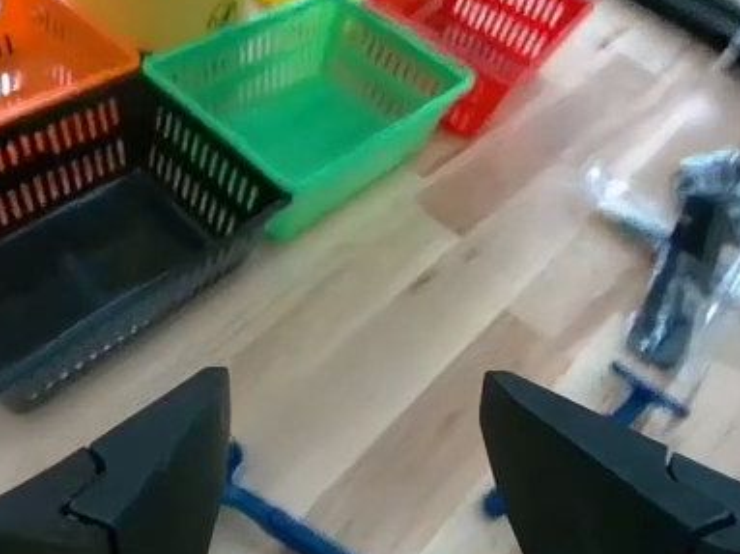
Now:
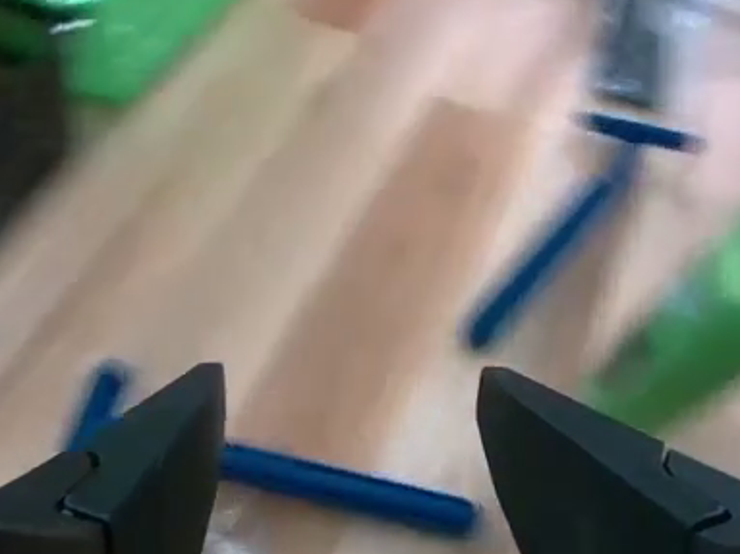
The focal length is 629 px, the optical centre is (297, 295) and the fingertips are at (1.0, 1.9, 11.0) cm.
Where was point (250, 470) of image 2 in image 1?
[308, 546]
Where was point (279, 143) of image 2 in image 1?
[384, 309]
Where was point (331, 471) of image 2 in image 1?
out of view
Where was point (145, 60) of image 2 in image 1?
[305, 216]
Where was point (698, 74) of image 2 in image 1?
[705, 354]
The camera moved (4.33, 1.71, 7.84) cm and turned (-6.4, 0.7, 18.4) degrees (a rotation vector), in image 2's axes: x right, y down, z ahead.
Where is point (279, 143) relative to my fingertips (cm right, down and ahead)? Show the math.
In image 1: (384, 309)
Lens distortion: small
Without the rotation = (384, 309) rotated by (6.4, -0.7, -18.4) degrees = (366, 213)
Parallax in x = 366 - 279 = 87 px
Pixels from centre = 366 - 297 = 69 px
Depth = (focal length * move right - pixels from centre * move ahead) / parallax = (629 * 4.33 - 69 * 7.84) / 87 = (2723.57 - 540.96) / 87 = 2182.61 / 87 = 25.1 cm
Right of the camera = (x - centre x) * depth / focal length = (279 - 297) * 25.1 / 629 = -0.7 cm
Down from the camera = (y - centre y) * depth / focal length = (143 - 295) * 25.1 / 629 = -6.1 cm
From the fingertips = (right, down, depth) - fingertips = (-0.7, -6.1, 25.1) - (1.0, 1.9, 11.0) = (-1.7, -8.0, 14.1) cm
Between the fingers? no
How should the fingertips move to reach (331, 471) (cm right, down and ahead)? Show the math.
In image 1: out of view, so can't triangulate
Depth by eye ~ 17.3 cm
Right of the camera = (x - centre x) * depth / focal length = (331 - 297) * 17.3 / 629 = 0.9 cm
Down from the camera = (y - centre y) * depth / focal length = (471 - 295) * 17.3 / 629 = 4.8 cm
From the fingertips = (right, down, depth) - fingertips = (0.9, 4.8, 17.3) - (1.0, 1.9, 11.0) = (-0.1, 2.9, 6.3) cm
Between the fingers? no
